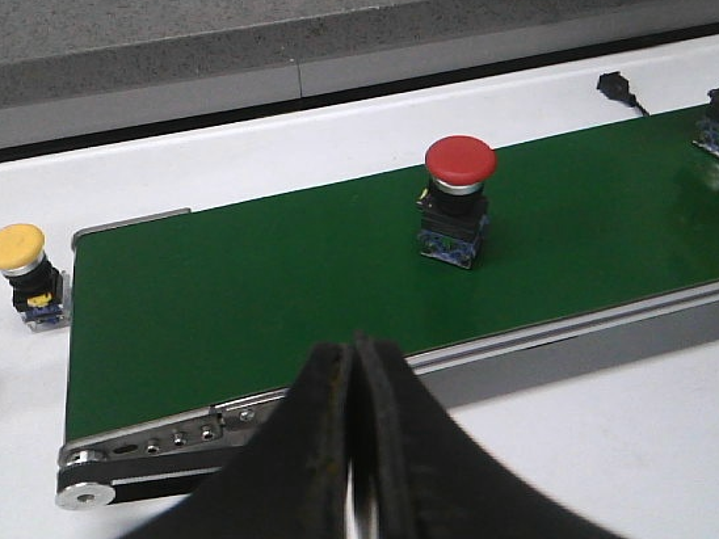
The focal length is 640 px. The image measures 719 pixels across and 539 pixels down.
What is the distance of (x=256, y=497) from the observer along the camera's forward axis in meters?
0.066

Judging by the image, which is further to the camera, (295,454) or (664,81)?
(664,81)

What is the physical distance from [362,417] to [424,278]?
29.2 cm

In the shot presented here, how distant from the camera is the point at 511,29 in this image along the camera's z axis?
1.982ft

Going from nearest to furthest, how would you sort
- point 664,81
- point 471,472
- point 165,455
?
point 471,472 → point 165,455 → point 664,81

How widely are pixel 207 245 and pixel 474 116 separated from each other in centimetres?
30.4

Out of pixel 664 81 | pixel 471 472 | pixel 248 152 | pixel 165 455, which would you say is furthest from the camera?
pixel 664 81

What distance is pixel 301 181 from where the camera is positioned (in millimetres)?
553

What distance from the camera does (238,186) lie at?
550 millimetres

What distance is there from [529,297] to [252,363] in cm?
16.2

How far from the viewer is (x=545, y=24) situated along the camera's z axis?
60.7 centimetres

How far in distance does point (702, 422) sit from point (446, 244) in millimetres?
189

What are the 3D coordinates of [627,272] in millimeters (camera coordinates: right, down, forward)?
(158, 1, 387)

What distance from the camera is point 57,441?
0.409m

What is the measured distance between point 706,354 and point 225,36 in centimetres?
43.6

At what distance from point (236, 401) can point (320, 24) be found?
349 mm

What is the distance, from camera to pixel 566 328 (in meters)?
0.372

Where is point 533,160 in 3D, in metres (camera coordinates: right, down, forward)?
(0.122, -0.077, 0.454)

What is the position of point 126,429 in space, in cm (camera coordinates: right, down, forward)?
(-11.9, 8.2, 33.5)

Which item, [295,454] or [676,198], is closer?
[295,454]

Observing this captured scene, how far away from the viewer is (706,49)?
64.9 centimetres

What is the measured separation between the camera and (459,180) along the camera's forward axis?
1.115ft

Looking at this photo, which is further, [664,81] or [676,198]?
[664,81]
